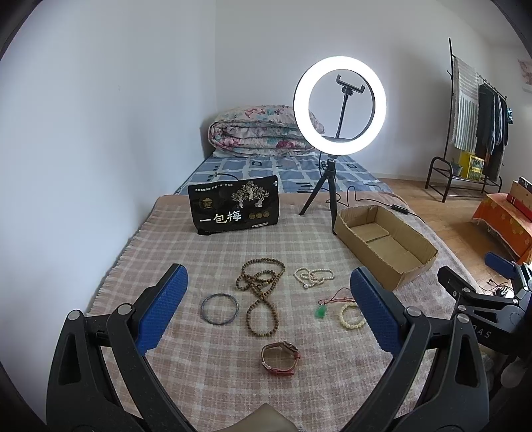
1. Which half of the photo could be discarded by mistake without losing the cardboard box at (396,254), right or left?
left
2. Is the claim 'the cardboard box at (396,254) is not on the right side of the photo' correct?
no
